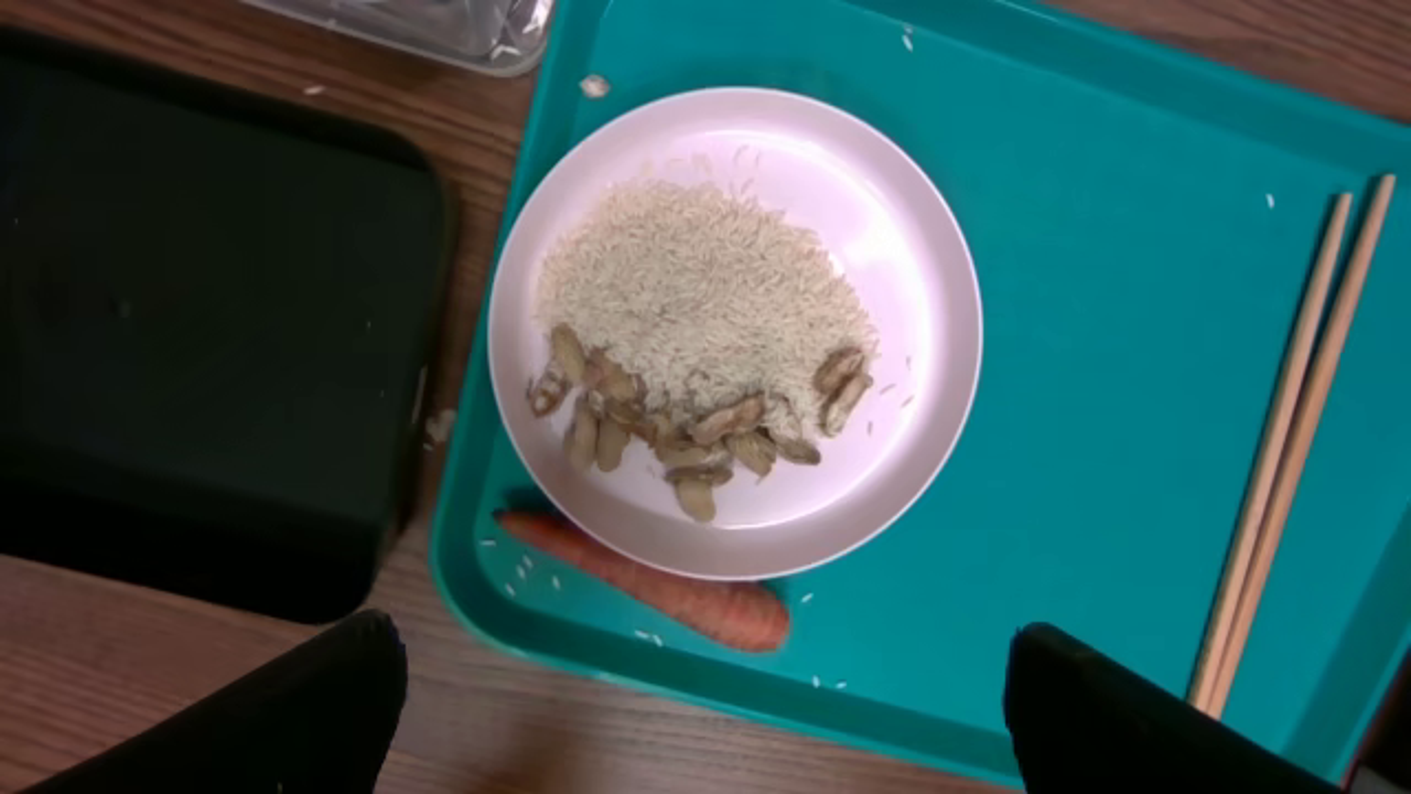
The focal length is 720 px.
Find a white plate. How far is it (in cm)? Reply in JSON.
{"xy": [825, 173], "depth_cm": 27.3}
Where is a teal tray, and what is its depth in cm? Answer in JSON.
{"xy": [1138, 173], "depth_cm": 27.9}
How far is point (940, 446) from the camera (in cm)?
28.7
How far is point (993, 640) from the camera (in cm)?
31.8
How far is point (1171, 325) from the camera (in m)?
0.29
